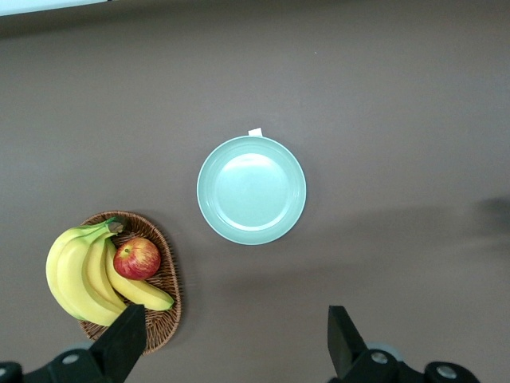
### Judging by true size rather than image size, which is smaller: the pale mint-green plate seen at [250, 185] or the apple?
apple

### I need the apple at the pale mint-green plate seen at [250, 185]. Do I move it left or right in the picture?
right

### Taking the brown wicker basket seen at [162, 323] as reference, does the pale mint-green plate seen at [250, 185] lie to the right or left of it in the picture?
right

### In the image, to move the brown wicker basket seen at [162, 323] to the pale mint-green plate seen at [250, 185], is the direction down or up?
up

